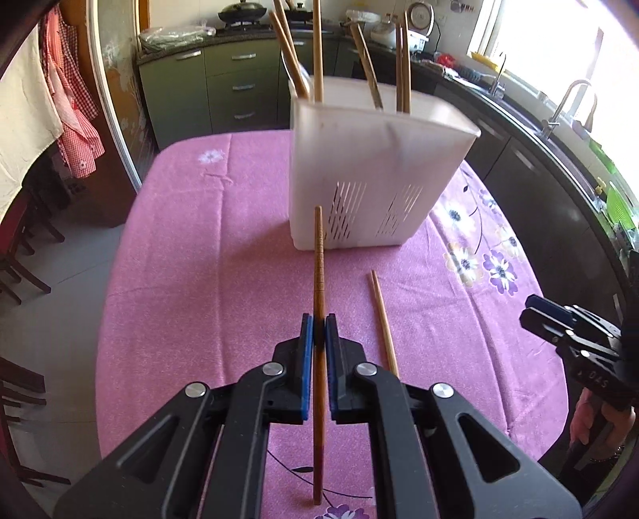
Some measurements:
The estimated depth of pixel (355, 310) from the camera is 22.7 cm.
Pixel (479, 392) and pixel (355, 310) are 16.6 cm apart.
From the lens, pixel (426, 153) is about 15.6 cm away.
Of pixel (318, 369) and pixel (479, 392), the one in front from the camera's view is pixel (318, 369).
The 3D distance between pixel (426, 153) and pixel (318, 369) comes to 16.0 cm.
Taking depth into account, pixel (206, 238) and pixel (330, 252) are 13.7 cm apart.
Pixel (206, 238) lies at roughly 25.1 cm from the camera.
